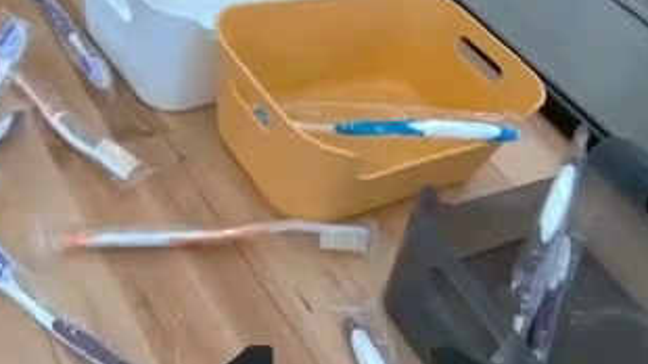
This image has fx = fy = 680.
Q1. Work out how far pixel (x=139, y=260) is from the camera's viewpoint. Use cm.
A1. About 37.8cm from the camera.

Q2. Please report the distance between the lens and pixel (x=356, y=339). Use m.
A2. Somewhere near 0.375m.

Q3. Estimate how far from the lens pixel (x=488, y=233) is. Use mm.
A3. Close to 434mm.

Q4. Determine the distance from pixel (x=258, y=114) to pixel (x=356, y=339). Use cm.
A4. Around 14.2cm, point to point.

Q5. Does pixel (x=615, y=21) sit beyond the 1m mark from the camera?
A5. Yep

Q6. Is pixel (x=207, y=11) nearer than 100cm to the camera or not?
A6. Yep

